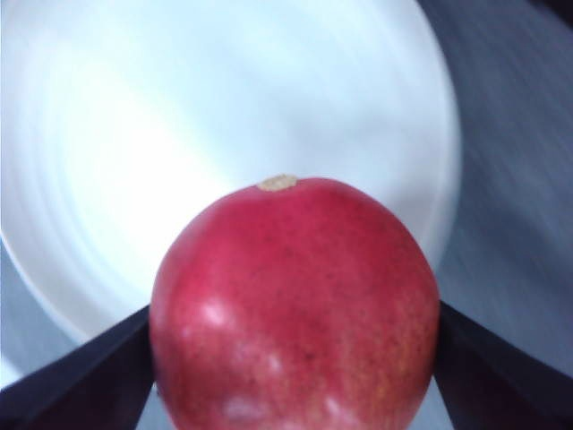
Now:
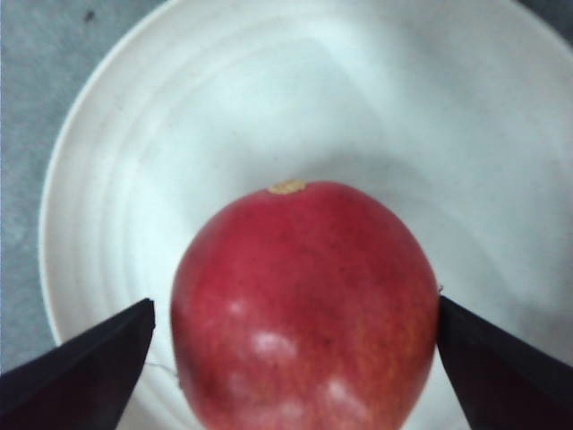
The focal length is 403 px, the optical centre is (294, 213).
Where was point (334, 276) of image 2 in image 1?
moved
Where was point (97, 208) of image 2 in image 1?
[29, 143]
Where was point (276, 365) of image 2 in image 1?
moved
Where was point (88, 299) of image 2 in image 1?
[34, 222]
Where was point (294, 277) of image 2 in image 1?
moved
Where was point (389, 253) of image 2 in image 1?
moved
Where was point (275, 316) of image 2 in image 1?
moved
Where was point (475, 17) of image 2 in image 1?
out of view
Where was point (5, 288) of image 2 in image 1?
out of view
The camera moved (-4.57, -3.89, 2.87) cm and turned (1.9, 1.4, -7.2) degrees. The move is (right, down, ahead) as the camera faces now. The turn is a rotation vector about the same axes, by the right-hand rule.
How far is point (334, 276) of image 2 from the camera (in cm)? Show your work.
Match in image 1: it moved, so can't triangulate
Estimated depth: about 9.2 cm
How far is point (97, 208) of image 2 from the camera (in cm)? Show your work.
Match in image 1: (29, 143)
Lens distortion: small
Without the rotation = (29, 143) rotated by (-1.9, -1.4, 7.2) degrees = (27, 122)
Shift in y = 122 - 208 = -86 px
Pixels from centre = 122 - 213 = -91 px
Depth = (focal length * move down - pixels from centre * move ahead) / shift = (403 * (-3.89) - (-91) * 2.87) / (-86) = (-1567.67 - (-261.17)) / (-86) = -1306.5 / (-86) = 15.2 cm
